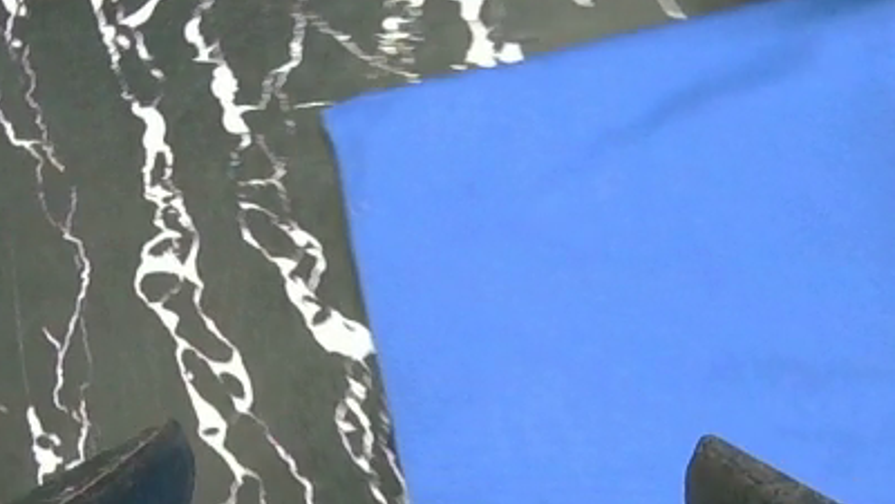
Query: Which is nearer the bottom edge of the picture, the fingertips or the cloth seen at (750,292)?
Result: The fingertips are nearer the bottom of the picture than the cloth seen at (750,292).
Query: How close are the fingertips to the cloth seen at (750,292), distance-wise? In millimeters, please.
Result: My estimate: 220 millimeters.
